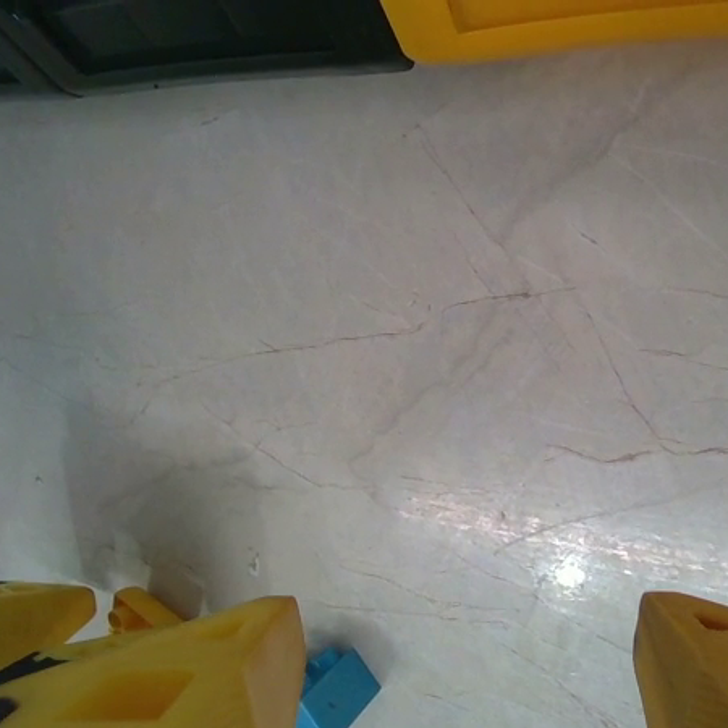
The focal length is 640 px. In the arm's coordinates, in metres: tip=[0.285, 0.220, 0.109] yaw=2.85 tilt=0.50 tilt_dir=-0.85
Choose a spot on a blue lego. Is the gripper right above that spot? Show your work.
Blue lego: pixel (340, 686)
Where the gripper would land: (609, 448)
Offset right in the image ≈ -0.092 m
Offset up in the image ≈ -0.098 m
Image right, in the arm's axes = (cos(yaw), sin(yaw)) = (cos(2.85), sin(2.85)) = (-0.958, 0.287)
Image up, in the arm's axes = (-sin(yaw), cos(yaw)) = (-0.287, -0.958)
Move = offset right × image right + offset up × image up = -0.092 × (-0.958, 0.287) + (-0.098) × (-0.287, -0.958) = (0.116, 0.067) m
Goal = tip + move = (0.285, 0.220) + (0.116, 0.067) = (0.401, 0.287) m
Distance to move = √(0.116² + 0.067²) = 0.134 m
Lined up (within 0.02 m)? 0.134 ≥ 0.02, so no
